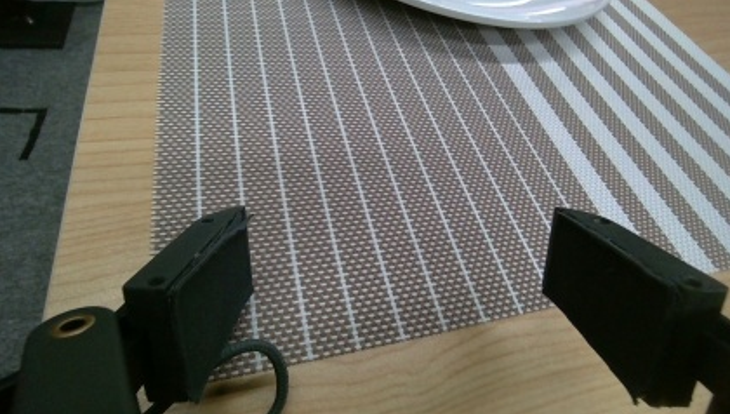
depth of the placemat at (x=371, y=173)

Approx. 5.3 inches.

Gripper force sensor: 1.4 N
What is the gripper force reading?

1.4 N

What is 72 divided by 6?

72 divided by 6 is 12.

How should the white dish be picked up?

Gently, by its rim

Tell me the distance between the camera and the point at (x=212, y=308).

Approx. 2.8 inches.

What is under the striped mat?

The striped mat is lying on a light wooden surface.

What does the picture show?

Two black gripper fingers are in front of a brown and white striped placemat on a wooden table, with part of a white dish at the top.

